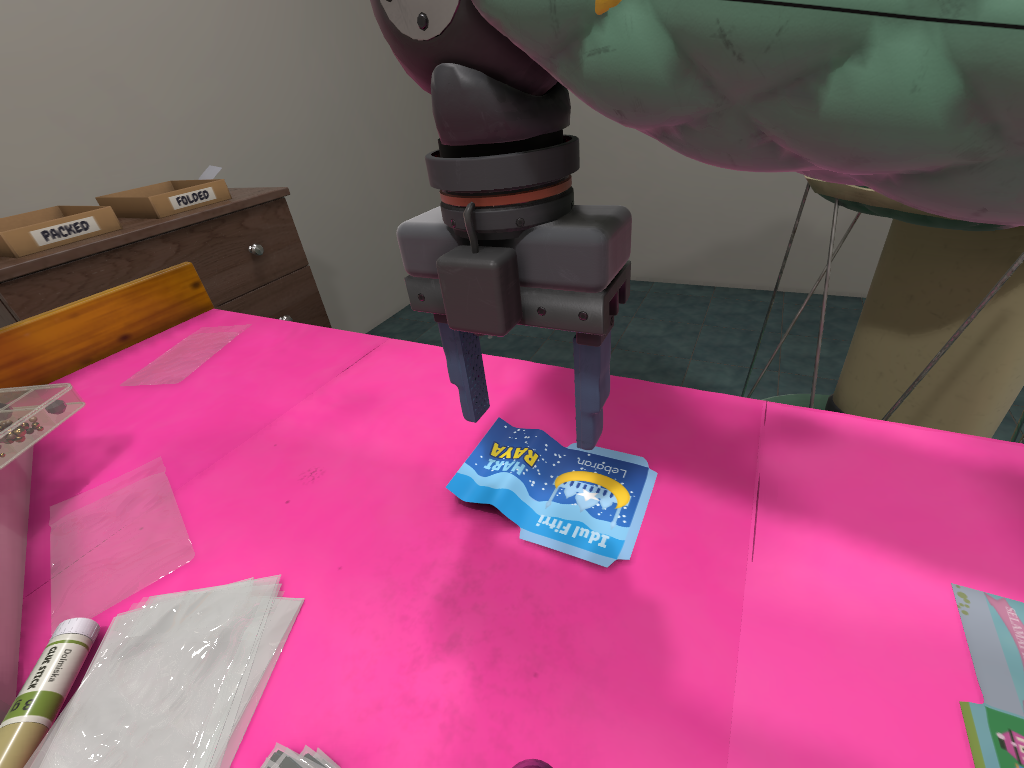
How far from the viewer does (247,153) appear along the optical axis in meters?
1.62

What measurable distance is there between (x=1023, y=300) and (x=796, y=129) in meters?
0.93

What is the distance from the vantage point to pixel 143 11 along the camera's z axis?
1295 millimetres

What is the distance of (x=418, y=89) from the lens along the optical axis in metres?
2.31

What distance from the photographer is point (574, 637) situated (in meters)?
0.25

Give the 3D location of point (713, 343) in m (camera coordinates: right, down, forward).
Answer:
(0.811, -0.163, 1.847)

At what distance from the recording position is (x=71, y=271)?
3.094 feet

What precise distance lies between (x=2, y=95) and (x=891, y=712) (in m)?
1.84

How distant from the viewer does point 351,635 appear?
26.0 cm

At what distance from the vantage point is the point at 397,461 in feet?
1.24

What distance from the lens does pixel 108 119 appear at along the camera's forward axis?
126.8 cm

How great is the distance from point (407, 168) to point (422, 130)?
0.24 meters

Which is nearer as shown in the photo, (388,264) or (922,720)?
(922,720)

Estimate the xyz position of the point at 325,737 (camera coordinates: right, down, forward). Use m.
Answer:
(-0.089, 0.169, 0.219)

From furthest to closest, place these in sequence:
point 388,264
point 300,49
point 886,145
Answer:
1. point 388,264
2. point 300,49
3. point 886,145

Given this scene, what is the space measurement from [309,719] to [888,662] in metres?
0.28

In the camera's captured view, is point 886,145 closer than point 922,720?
Yes

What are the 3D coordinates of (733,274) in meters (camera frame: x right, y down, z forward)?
(1.075, -0.531, 2.227)

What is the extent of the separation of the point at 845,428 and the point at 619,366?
143.8 cm

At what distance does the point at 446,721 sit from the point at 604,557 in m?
0.12

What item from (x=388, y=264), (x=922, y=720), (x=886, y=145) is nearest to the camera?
(x=886, y=145)

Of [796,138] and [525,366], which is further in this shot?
[525,366]

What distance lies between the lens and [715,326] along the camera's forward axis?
196.2 cm
